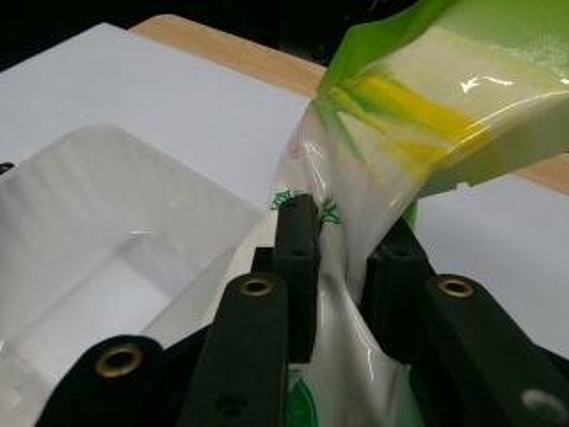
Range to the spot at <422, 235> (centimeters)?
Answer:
Looks like 28.4 cm.
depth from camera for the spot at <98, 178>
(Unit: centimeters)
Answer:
Roughly 24.7 cm from the viewpoint.
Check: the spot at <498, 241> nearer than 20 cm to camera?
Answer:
No
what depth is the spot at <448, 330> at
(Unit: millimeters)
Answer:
Maybe 61 mm.
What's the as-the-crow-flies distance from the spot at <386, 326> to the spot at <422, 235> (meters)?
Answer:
Straight line: 0.218 m.
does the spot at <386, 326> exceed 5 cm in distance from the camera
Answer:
Yes
